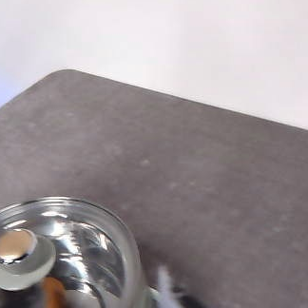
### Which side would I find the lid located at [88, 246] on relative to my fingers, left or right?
The answer is left.

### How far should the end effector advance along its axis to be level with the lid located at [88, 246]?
I'd say 36.2 centimeters.

